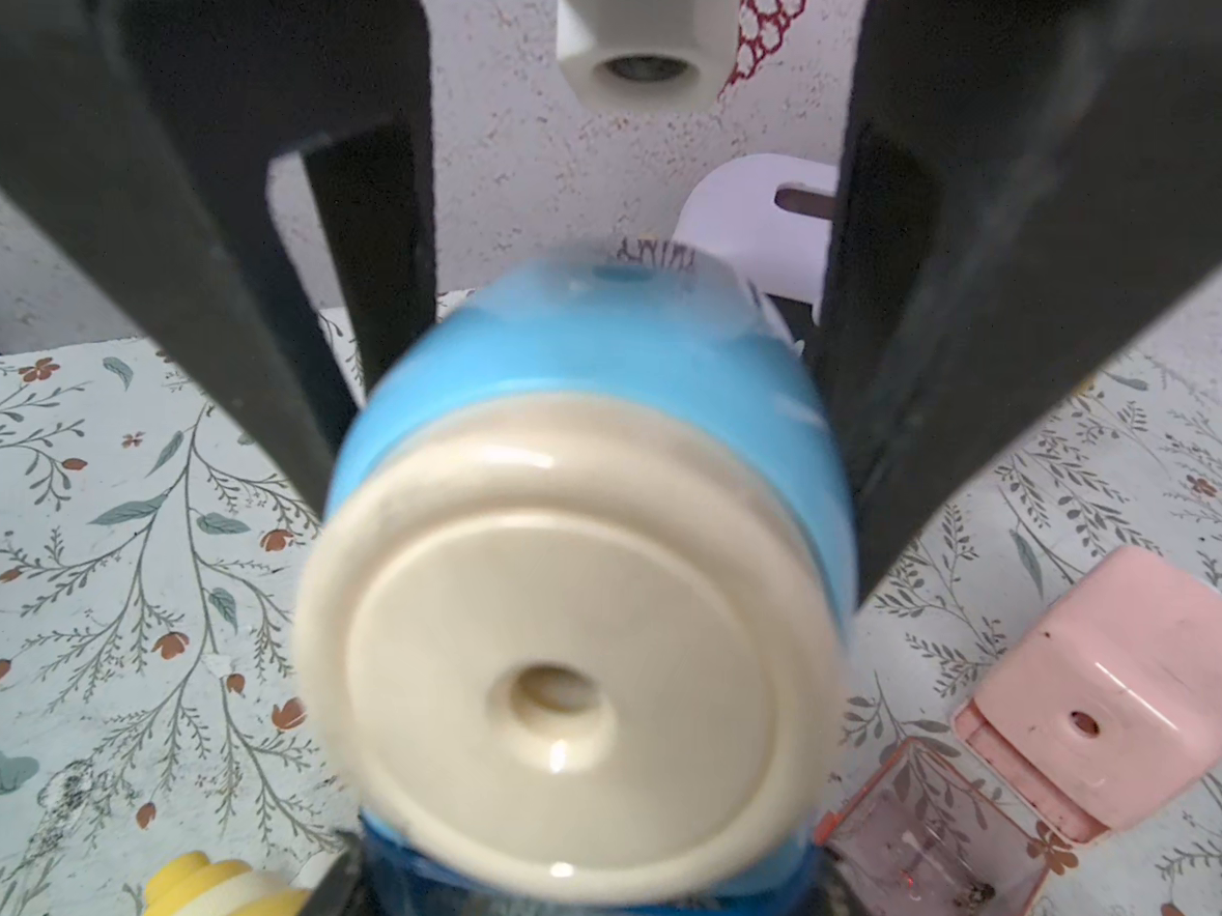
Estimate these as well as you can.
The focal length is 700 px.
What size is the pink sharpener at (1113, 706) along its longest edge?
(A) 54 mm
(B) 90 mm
B
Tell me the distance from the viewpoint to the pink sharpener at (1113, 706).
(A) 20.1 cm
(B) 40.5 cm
A
